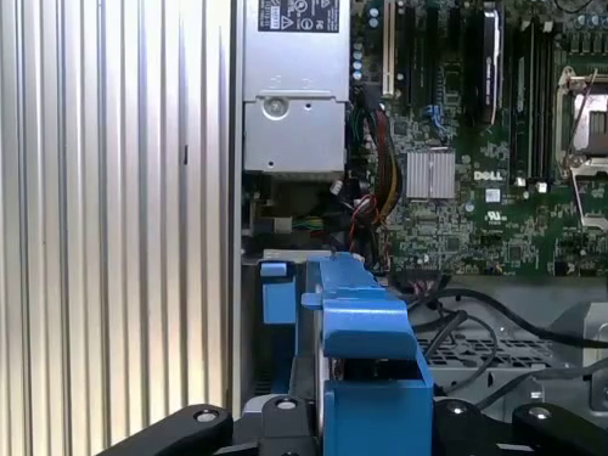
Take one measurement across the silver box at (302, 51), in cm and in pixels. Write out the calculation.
Actual size ≈ 6.6 cm
Edges: (243, 50), (349, 52)
Size in the image = √((349 − 243)² + (52 − 50)²) = 106 px
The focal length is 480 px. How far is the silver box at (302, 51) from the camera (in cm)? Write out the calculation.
Depth = focal length × actual size / size in the image = 480 × 6.6 / 106 = 29.9 cm
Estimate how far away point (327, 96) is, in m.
0.299
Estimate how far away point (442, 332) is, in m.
0.432
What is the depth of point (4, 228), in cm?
47.0
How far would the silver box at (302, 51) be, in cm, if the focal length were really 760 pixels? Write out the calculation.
Depth = focal length × actual size / size in the image = 760 × 6.6 / 106 = 47.3 cm
